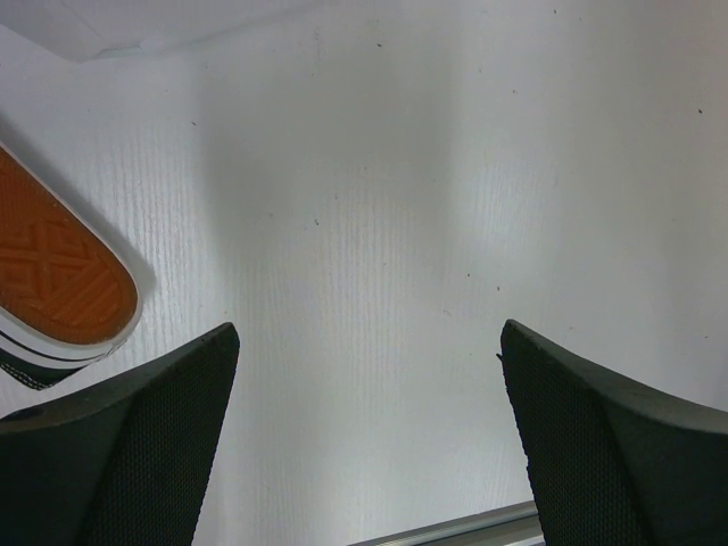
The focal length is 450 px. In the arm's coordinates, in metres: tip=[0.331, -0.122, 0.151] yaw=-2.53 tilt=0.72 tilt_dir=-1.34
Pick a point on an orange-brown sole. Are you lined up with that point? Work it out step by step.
Orange-brown sole: pixel (57, 266)
Spot straight below the gripper: (298, 257)
Error right in the picture ~ -0.119 m
Error up in the picture ~ 0.011 m, after correcting for the viewing angle (in raw pixels, the point is below the landing spot)
Picture right, in the arm's axes = (cos(yaw), sin(yaw)) = (cos(-2.53), sin(-2.53)) = (-0.819, -0.574)
Picture up, in the arm's axes = (-sin(yaw), cos(yaw)) = (0.574, -0.819)
Move = error right * picture right + error up * picture up = -0.119 * (-0.819, -0.574) + 0.011 * (0.574, -0.819) = (0.104, 0.059) m
Goal = tip + move = (0.331, -0.122) + (0.104, 0.059) = (0.435, -0.063) m
Distance to move = sqrt(0.104**2 + 0.059**2) = 0.120 m
Lined up (within 0.02 m)? 0.120 >= 0.02, so no
